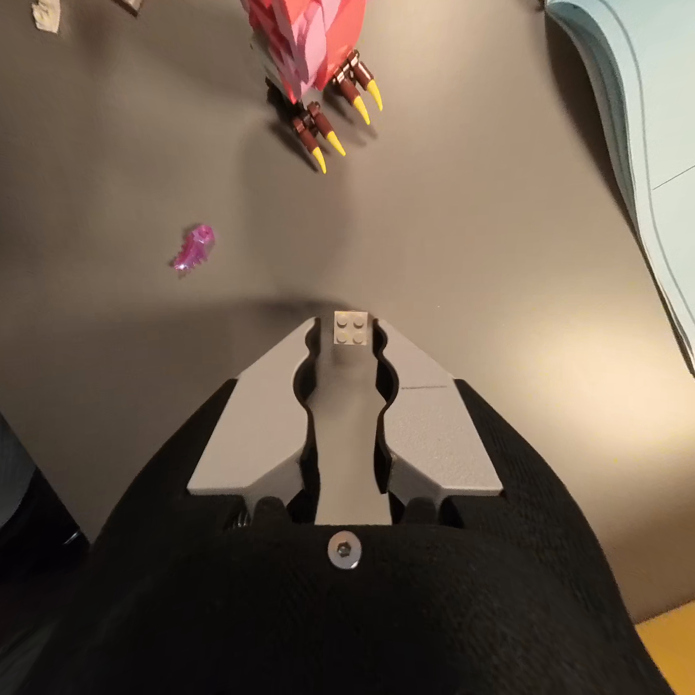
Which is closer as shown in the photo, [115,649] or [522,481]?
[115,649]

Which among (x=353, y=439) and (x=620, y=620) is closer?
(x=620, y=620)

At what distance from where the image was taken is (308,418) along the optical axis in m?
0.08

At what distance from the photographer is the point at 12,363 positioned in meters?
0.17

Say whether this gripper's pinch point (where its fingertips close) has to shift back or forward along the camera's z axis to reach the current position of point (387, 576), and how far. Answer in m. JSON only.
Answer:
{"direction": "back", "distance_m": 0.106}

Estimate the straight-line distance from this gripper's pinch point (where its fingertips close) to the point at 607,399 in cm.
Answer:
14.7

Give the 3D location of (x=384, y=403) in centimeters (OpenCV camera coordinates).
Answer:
(2.1, 3.1, 16.4)

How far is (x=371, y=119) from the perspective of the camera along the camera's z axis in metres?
0.14

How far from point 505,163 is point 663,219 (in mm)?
79

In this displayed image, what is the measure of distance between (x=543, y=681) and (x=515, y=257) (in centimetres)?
15.2

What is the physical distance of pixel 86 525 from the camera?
0.618ft

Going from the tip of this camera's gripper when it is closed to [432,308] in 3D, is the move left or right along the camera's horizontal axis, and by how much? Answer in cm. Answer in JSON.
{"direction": "right", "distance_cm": 4.5}

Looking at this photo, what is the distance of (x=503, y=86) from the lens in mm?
133

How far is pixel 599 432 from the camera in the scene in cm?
16.1

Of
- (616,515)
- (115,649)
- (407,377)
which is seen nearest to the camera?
(115,649)

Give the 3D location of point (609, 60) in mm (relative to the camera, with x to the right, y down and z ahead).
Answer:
(105, -115, 117)

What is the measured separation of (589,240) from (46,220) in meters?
0.28

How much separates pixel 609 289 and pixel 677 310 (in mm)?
35

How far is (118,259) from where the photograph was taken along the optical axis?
156mm

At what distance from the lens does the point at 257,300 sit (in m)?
0.16

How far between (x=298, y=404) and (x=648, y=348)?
7.22 inches

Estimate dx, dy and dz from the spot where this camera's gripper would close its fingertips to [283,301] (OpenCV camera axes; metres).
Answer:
(-0.034, -0.011, 0.003)

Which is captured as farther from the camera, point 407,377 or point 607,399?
point 607,399

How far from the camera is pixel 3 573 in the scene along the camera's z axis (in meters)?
0.28

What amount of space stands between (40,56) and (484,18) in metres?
0.21

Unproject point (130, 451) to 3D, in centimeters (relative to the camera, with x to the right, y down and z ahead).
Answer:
(-13.2, 6.4, 17.7)

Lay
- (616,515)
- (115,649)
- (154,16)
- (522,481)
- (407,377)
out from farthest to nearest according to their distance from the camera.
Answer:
(616,515), (154,16), (407,377), (522,481), (115,649)
